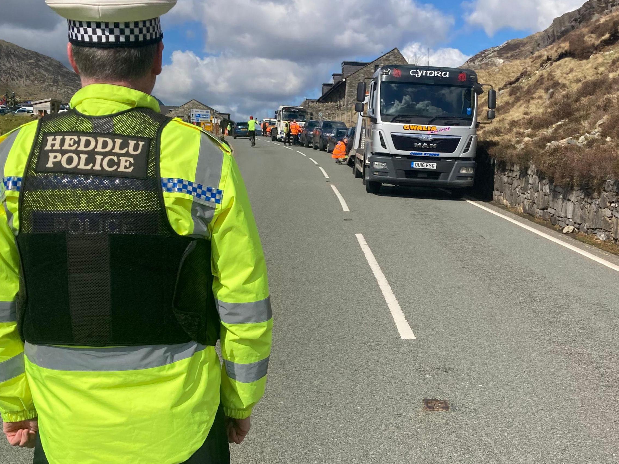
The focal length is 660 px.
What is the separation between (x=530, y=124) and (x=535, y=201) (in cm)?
990

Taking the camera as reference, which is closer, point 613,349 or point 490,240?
point 613,349

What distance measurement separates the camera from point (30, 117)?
160ft

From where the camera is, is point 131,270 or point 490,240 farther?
point 490,240

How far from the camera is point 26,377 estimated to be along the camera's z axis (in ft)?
6.27

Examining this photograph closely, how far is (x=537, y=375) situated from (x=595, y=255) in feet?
17.9

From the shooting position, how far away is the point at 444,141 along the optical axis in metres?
15.4

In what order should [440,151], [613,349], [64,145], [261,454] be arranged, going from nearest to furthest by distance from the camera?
[64,145] < [261,454] < [613,349] < [440,151]

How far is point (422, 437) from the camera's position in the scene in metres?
3.88

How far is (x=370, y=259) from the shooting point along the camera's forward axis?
892 centimetres

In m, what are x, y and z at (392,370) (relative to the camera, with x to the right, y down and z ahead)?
(0.63, 1.04, 4.93)

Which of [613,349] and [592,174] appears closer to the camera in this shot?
[613,349]

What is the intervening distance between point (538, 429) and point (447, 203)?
11568 millimetres

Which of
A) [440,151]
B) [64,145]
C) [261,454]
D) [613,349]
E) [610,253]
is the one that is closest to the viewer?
[64,145]

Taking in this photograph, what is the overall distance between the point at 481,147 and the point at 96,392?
57.3 feet

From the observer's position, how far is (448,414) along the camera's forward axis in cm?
419

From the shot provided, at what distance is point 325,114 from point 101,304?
254 ft

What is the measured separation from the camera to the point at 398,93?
632 inches

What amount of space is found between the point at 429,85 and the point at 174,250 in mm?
15018

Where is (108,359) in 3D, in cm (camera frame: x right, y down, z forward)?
(-52, 33, 175)

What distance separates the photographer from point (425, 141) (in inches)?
607

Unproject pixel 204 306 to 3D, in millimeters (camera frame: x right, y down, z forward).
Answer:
(-278, 199, 1784)

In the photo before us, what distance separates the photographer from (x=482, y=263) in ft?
28.5
